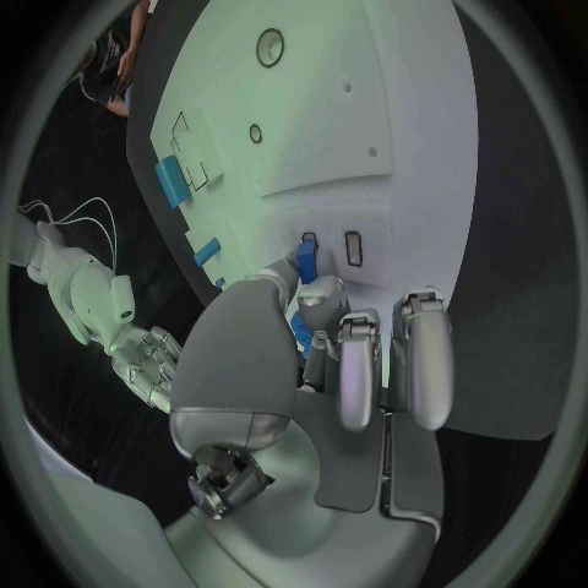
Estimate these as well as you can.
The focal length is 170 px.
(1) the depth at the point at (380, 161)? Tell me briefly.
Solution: The point at (380, 161) sits 7.4 centimetres from the camera.
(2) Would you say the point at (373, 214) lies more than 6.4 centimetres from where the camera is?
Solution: Yes
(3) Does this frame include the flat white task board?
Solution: Yes
